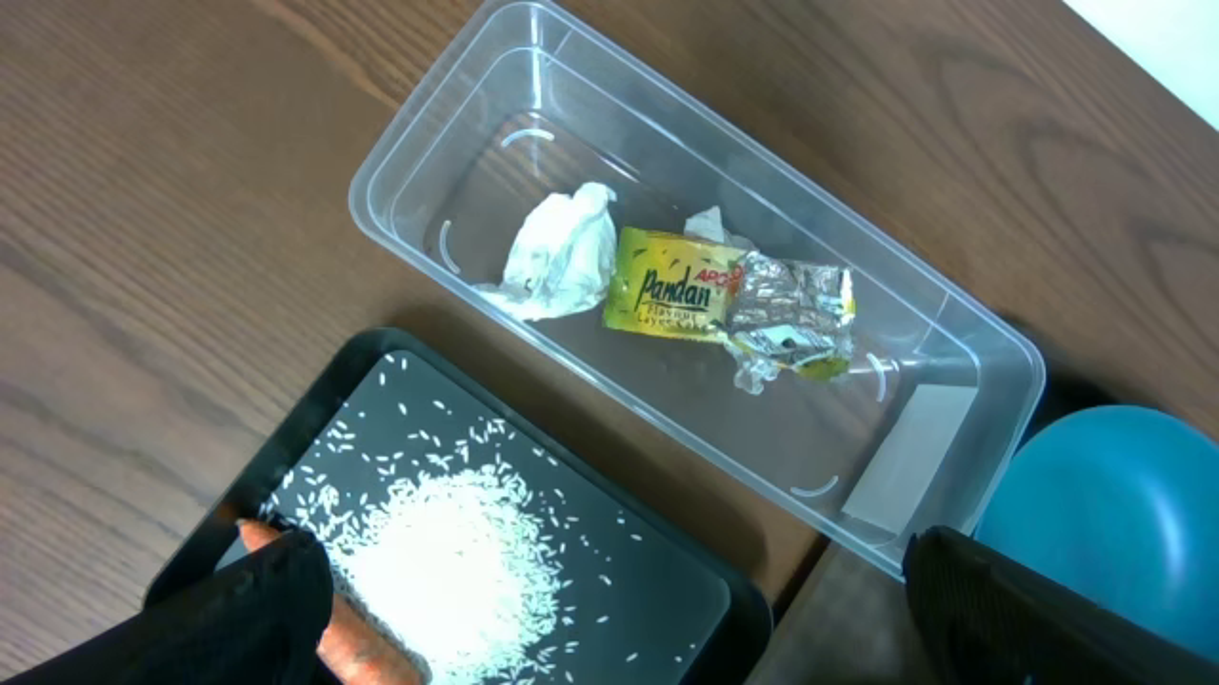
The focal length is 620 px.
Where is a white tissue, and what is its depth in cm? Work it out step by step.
Location: (560, 257)
Opposite edges: (523, 225), (606, 286)
Apparent span = √((606 - 523)² + (286 - 225)²) = 103 px
True span ≈ 5.5 cm
Depth = focal length · true span / apparent span = 620 · 5.5 / 103 = 33.1 cm
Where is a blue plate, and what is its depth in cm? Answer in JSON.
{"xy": [1101, 512], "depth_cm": 40.5}
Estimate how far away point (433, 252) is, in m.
0.35
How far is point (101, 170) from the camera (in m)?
0.33
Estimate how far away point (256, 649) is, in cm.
7.8
